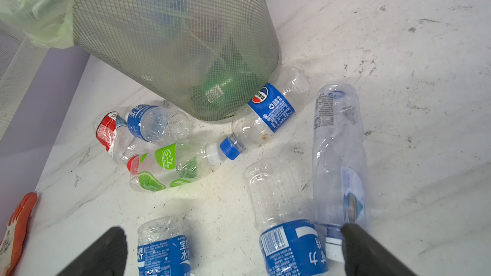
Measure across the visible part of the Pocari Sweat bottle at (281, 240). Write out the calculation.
Physical size ≈ 6.1 cm
Edge pixels: (259, 246), (316, 231)
Apparent size = √((316 − 259)² + (246 − 231)²) = 59 px
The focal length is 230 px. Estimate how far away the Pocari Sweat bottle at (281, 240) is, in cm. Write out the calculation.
Distance from the camera = focal length × physical size / apparent size = 230 × 6.1 / 59 = 23.8 cm
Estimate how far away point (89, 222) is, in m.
0.45
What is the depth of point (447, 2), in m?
0.31
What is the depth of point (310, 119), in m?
0.33
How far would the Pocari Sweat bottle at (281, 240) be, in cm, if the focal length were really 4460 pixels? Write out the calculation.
Distance from the camera = focal length × physical size / apparent size = 4460 × 6.1 / 59 = 461.1 cm
